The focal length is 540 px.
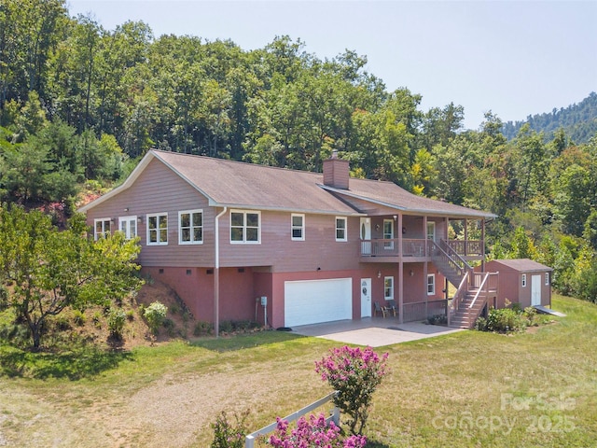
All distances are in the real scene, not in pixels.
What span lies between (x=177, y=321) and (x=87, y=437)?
1041 centimetres

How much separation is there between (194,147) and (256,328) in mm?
37167

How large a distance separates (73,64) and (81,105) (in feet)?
11.8

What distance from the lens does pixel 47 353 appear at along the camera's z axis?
601 inches

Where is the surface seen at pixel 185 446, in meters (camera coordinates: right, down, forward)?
(-1.91, 3.75, 9.09)

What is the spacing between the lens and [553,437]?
951cm

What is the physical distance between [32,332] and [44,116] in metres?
32.5

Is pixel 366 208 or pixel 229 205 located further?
pixel 366 208

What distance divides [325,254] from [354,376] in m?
14.7

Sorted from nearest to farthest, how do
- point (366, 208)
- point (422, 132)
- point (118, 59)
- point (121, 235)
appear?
point (121, 235), point (366, 208), point (118, 59), point (422, 132)

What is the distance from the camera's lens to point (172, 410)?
1091 centimetres

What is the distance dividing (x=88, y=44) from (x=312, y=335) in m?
33.7

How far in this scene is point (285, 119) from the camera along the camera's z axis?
158ft

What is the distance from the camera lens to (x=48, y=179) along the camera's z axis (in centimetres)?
2961

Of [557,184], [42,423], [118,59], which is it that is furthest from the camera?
[557,184]

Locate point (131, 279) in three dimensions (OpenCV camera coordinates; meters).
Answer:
(-5.34, 1.78, 17.28)

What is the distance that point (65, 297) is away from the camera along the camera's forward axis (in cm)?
1568

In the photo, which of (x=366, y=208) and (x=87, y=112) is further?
(x=87, y=112)

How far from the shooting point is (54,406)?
11055mm

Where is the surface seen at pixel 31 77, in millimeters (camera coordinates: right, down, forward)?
(-23624, -12987, 47594)

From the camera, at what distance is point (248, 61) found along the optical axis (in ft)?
219

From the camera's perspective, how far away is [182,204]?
2138cm
